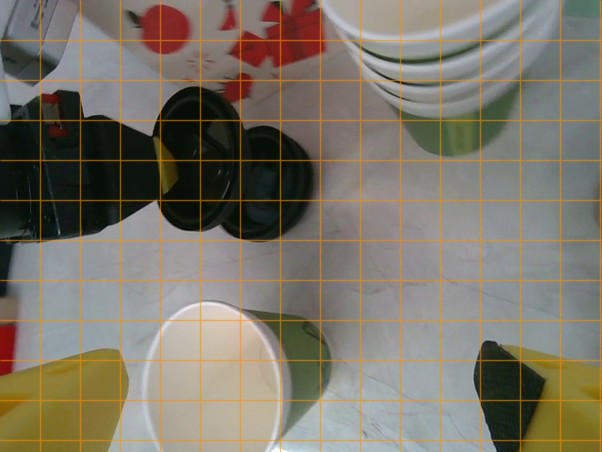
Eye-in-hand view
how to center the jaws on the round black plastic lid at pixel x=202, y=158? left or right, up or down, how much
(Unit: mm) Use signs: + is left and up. (63, 7)
